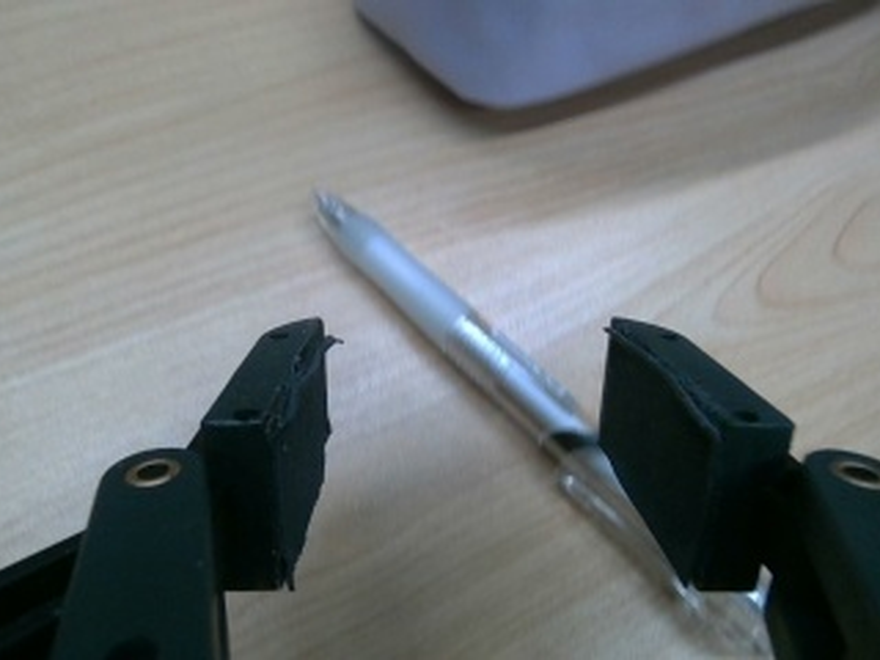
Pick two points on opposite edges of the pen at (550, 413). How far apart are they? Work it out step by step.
Real size ~ 1.2 cm
Endpoints: (528, 434), (568, 396)
Apparent size = sqrt((568 - 528)**2 + (434 - 396)**2) = 55 px
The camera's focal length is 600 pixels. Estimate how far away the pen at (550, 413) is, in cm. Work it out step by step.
Depth = focal length * real size / apparent size = 600 * 1.2 / 55 = 13.1 cm
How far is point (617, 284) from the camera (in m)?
0.155
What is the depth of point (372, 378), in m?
0.136
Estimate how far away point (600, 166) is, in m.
0.176
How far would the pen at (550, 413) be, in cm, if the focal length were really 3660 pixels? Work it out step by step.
Depth = focal length * real size / apparent size = 3660 * 1.2 / 55 = 79.9 cm
